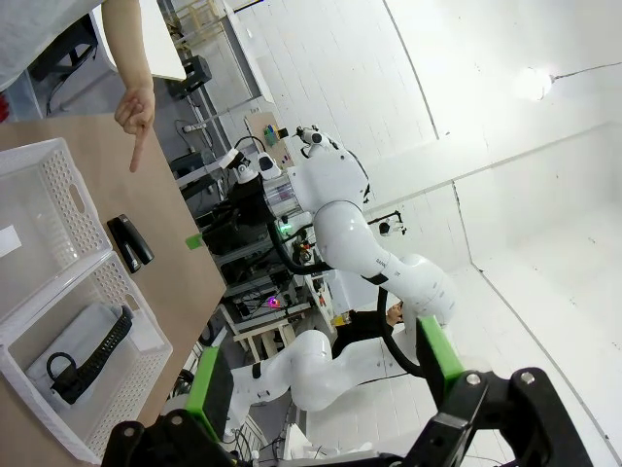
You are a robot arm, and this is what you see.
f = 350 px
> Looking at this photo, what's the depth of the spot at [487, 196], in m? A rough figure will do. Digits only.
4.1
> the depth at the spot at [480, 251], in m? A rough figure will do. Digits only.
4.5
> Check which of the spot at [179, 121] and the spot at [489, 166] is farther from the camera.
spot at [489, 166]
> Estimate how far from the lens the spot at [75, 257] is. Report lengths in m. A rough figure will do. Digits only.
0.5
